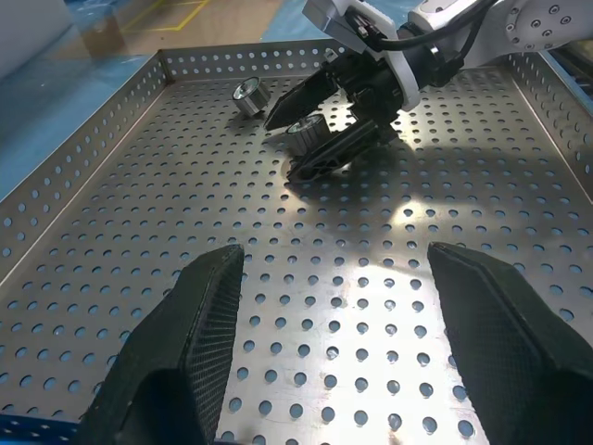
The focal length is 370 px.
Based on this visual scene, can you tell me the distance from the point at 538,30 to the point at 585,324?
203 millimetres

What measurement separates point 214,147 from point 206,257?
0.27 metres

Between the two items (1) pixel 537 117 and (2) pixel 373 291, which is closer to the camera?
(2) pixel 373 291

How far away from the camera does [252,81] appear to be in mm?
369

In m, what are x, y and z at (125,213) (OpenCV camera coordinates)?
(-0.133, -0.010, 0.286)

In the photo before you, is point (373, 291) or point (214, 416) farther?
point (373, 291)

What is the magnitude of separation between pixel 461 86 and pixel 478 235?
0.21 m

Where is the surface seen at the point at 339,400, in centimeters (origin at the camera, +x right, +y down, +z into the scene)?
(2.1, 8.1, 16.9)

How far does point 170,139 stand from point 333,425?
0.30 metres

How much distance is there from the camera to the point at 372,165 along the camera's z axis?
291mm

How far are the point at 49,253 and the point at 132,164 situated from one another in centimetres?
10.9

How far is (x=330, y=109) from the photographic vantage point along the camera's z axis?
36.4 cm

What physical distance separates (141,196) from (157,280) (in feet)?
0.32

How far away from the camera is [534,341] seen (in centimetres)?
6.1

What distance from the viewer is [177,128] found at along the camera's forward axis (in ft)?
1.23

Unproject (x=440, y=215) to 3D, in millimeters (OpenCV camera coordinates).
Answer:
(96, -7, 240)

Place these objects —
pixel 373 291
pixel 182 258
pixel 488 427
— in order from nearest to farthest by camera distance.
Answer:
pixel 488 427
pixel 373 291
pixel 182 258

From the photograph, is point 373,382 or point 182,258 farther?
point 182,258

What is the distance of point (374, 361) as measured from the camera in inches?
7.04

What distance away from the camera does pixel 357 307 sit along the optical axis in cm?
20.2

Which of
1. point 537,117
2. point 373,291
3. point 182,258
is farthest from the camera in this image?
point 537,117

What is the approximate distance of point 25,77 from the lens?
1.756 ft

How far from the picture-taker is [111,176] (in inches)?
12.96
